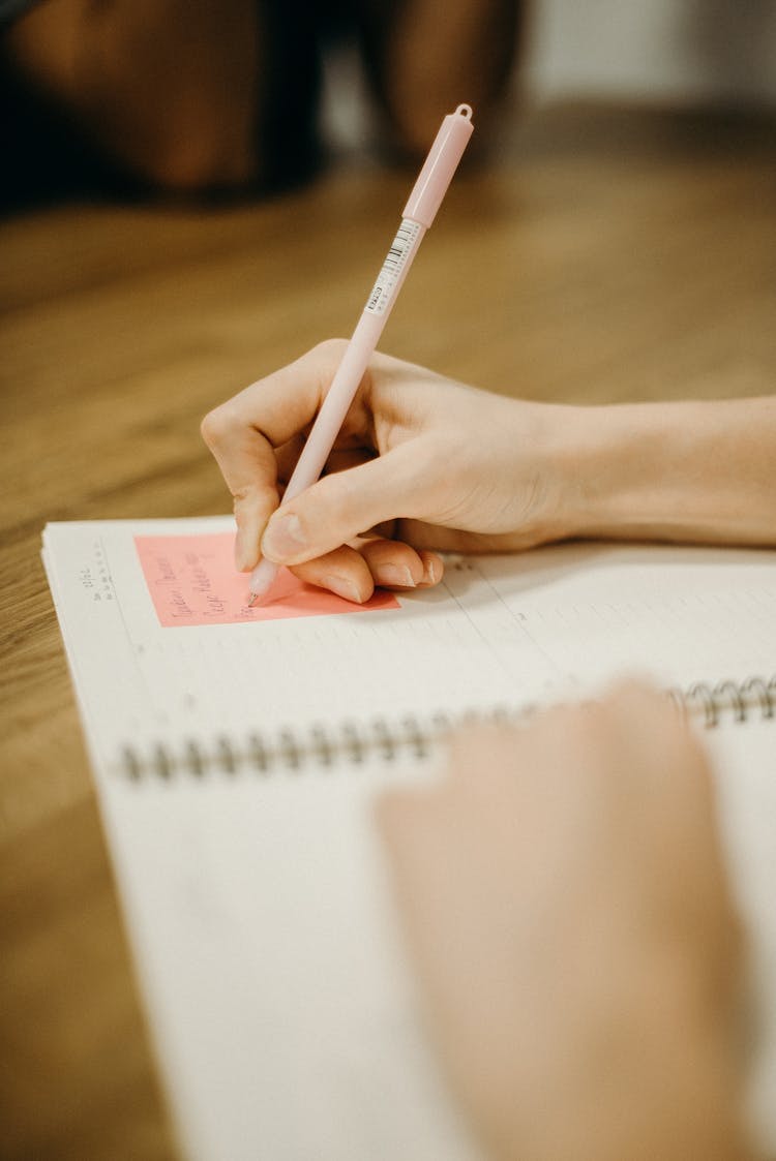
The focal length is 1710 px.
Longest side of the pink pen near (375, 317) — how long?
A. 443 mm B. 761 mm C. 150 mm D. 258 mm
=> C
Roughly how far is the pink pen near (375, 317) from the pink sticky note near (224, 590) in the actual scene?
A. 49 mm B. 86 mm C. 28 mm D. 16 mm
=> B
What's the end-to-end length of the pink sticky note?
A. 44 mm B. 73 mm
=> B
